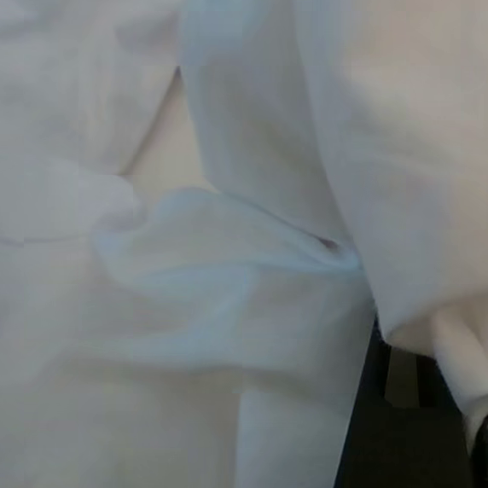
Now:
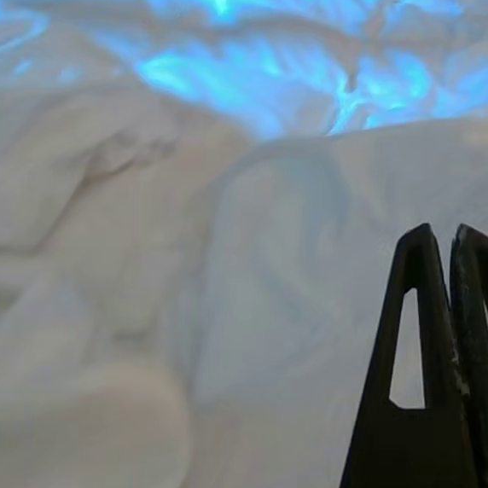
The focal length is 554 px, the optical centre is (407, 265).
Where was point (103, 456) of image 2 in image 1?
out of view
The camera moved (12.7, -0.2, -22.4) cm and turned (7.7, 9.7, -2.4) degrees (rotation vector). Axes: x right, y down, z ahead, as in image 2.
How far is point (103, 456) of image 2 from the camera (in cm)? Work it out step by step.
Same point in image 1: out of view, so can't triangulate
Depth by eye ≈ 35.2 cm
